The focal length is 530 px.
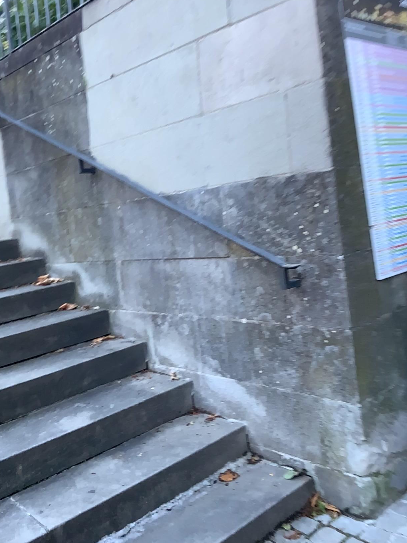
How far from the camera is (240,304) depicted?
231cm

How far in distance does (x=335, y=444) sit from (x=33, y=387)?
131 cm

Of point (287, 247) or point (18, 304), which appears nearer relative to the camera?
point (287, 247)

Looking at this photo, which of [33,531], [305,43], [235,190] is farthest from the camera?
[235,190]

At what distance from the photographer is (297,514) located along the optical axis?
2026mm

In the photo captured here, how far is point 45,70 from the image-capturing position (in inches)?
128

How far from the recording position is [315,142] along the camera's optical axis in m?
1.95

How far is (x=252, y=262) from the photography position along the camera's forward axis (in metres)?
2.23

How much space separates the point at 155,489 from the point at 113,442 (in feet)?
1.08

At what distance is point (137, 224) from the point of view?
2.75 metres

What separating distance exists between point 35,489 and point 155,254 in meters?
1.19

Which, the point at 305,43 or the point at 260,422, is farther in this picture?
the point at 260,422

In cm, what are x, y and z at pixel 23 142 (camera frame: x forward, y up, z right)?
(354, 86, -121)

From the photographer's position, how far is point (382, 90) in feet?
6.92

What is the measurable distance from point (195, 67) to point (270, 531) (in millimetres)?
1893

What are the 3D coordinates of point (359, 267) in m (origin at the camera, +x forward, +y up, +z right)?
(1.95, 0.01, 0.57)

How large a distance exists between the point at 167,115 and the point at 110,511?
1.70 meters

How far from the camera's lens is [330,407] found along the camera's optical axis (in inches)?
80.3

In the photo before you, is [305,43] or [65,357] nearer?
[305,43]

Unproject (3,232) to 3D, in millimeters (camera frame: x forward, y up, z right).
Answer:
(4138, 304, -1561)

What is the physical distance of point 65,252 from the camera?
10.9 ft

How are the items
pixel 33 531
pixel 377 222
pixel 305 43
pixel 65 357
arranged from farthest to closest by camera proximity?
pixel 65 357
pixel 377 222
pixel 305 43
pixel 33 531

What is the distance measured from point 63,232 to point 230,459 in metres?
1.77
